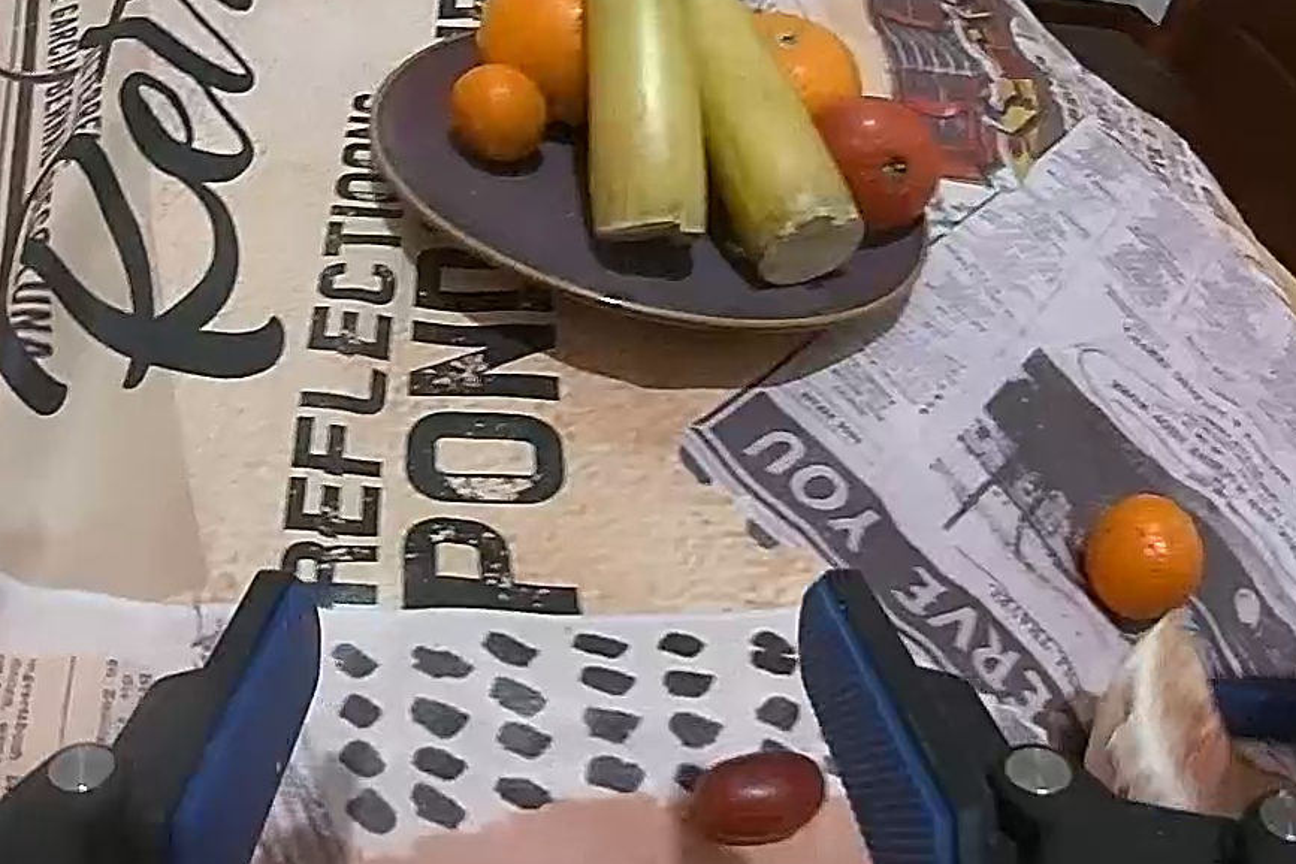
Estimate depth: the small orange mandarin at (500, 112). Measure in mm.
~290 mm
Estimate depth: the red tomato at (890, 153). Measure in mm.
~280 mm
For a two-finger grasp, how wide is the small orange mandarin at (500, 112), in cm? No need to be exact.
~3 cm
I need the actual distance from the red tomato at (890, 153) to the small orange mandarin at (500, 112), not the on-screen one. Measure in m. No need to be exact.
~0.13 m
